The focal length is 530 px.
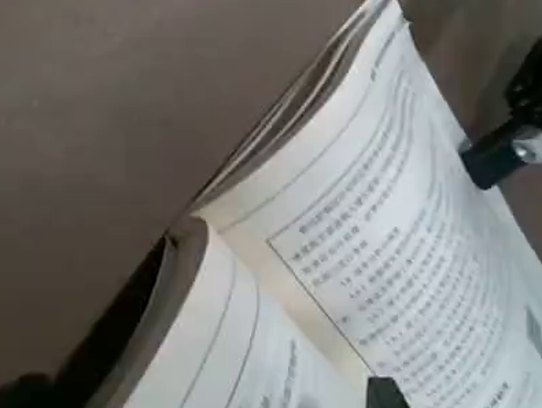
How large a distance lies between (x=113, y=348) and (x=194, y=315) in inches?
1.66

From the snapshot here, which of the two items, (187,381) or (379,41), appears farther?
(379,41)

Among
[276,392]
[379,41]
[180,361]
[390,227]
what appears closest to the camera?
[180,361]

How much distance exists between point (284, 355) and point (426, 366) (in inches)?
3.35

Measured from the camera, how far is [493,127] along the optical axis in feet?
1.097

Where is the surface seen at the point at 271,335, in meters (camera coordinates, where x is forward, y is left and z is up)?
(0.156, 0.000, -0.039)

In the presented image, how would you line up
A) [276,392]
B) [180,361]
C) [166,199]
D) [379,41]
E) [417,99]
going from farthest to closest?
[417,99] → [379,41] → [166,199] → [276,392] → [180,361]

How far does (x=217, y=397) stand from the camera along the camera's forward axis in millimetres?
135

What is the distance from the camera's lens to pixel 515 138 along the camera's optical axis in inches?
11.06

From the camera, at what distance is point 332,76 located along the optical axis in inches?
8.37

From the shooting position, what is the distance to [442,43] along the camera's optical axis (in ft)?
1.007

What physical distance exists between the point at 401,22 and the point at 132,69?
0.463 ft

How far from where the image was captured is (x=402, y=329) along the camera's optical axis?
20.9 cm

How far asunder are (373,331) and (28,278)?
0.125 meters

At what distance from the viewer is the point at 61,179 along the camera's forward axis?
15.7 centimetres

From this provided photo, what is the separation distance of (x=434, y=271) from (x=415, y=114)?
7.1 cm

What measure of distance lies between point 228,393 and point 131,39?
0.118 meters

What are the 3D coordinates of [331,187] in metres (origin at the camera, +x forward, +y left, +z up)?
(0.189, -0.021, 0.006)

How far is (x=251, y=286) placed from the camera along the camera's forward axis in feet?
0.524

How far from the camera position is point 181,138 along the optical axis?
0.186 m

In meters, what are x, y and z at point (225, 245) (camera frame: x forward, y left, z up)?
(0.175, 0.015, -0.014)

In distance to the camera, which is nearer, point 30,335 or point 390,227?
point 30,335

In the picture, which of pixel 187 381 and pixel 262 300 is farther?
pixel 262 300
